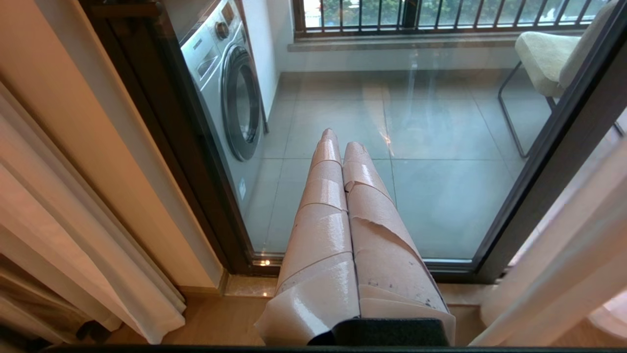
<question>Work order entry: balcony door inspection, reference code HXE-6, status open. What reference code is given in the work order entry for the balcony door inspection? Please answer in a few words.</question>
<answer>HXE-6</answer>
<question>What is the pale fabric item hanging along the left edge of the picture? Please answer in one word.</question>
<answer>Curtain</answer>
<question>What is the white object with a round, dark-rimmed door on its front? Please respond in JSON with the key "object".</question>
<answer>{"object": "washing machine"}</answer>
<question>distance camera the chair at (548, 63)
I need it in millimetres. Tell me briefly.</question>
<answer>608 millimetres from the camera.</answer>
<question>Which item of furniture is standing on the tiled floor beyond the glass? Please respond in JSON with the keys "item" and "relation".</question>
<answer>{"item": "chair", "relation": "on the tiled floor"}</answer>
